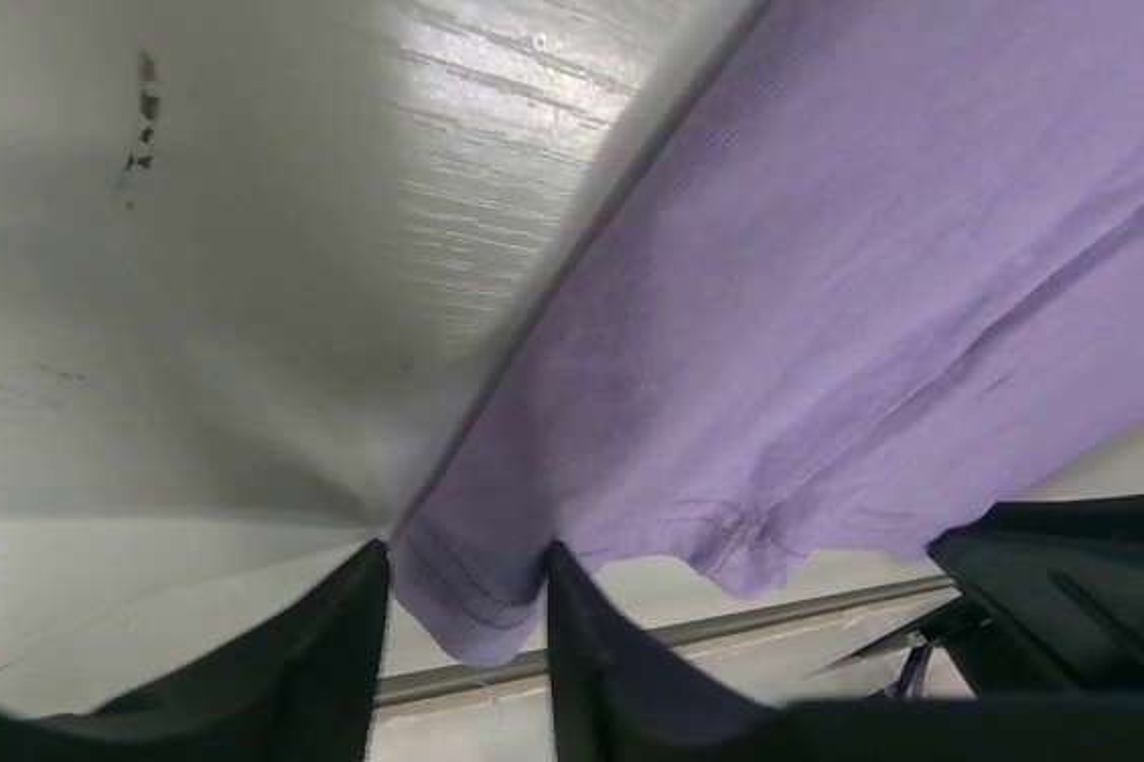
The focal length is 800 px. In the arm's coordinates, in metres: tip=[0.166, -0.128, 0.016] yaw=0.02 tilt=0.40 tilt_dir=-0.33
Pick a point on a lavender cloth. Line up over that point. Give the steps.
Lavender cloth: pixel (852, 317)
Spot straight below the gripper: (458, 540)
Gap right in the picture ≈ 0.076 m
Gap up in the picture ≈ 0.030 m
Picture right, in the arm's axes = (cos(yaw), sin(yaw)) = (cos(0.02), sin(0.02)) = (1.000, 0.020)
Picture up, in the arm's axes = (-sin(yaw), cos(yaw)) = (-0.020, 1.000)
Move = gap right * picture right + gap up * picture up = 0.076 * (1.000, 0.020) + 0.030 * (-0.020, 1.000) = (0.075, 0.032) m
Goal = tip + move = (0.166, -0.128) + (0.075, 0.032) = (0.241, -0.096) m
Length of the move = sqrt(0.075^2 + 0.032^2) = 0.082 m
Lined up already (within 0.02 m)? 0.082 >= 0.02, so no
